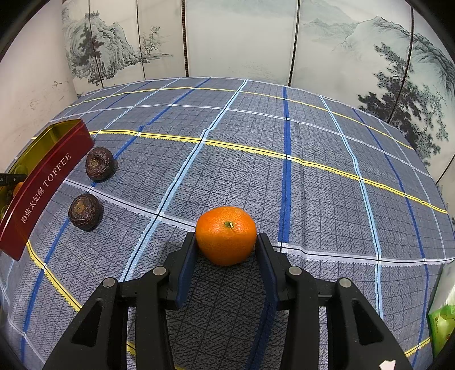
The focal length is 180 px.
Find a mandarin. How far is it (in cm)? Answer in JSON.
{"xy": [225, 230], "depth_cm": 10.0}
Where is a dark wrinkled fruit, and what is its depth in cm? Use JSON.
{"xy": [100, 163], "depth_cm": 15.7}
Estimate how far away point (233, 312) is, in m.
0.094
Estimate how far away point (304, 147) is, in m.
0.206
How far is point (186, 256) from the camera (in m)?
0.088
